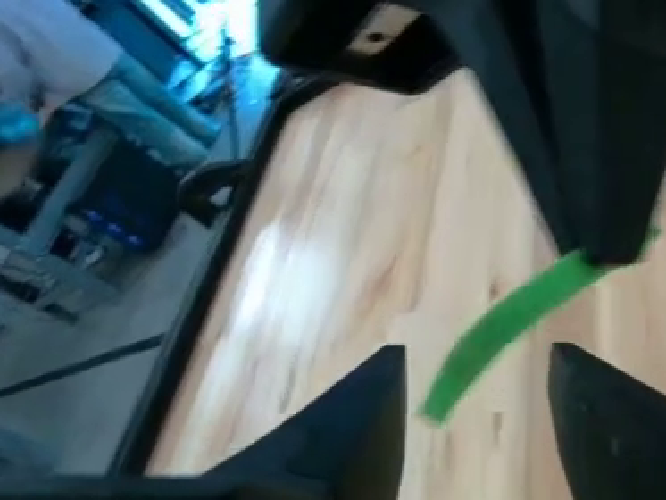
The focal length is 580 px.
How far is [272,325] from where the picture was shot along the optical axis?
446 mm

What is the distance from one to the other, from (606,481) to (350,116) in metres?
0.509

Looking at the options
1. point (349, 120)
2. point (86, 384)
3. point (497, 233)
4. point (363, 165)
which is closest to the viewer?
point (497, 233)

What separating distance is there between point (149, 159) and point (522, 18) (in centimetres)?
358.2

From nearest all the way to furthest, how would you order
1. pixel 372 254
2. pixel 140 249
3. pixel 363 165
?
pixel 372 254 → pixel 363 165 → pixel 140 249

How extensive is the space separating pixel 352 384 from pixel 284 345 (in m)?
0.337

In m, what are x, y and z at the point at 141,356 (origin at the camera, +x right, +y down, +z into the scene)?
(-0.867, 0.495, 2.832)

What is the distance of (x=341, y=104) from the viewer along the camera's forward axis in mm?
591

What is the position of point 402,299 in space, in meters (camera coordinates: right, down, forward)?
(0.043, 0.030, 0.353)

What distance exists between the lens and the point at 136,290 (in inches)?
133.73

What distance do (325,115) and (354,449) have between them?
1.839 ft

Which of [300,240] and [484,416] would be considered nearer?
[484,416]

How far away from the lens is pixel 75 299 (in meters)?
3.837

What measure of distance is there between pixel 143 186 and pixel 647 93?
11.737ft

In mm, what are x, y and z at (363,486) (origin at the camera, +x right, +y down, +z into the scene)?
(4, 28, 67)

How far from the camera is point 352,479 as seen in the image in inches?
2.44

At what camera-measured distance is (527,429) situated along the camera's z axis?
0.240m

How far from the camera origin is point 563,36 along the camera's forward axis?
88mm

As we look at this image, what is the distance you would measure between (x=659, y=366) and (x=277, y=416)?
0.790ft

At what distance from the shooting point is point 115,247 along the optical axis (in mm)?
3745

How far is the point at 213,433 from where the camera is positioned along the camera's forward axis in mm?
420

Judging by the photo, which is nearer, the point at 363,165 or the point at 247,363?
the point at 247,363

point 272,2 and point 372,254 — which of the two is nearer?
point 272,2
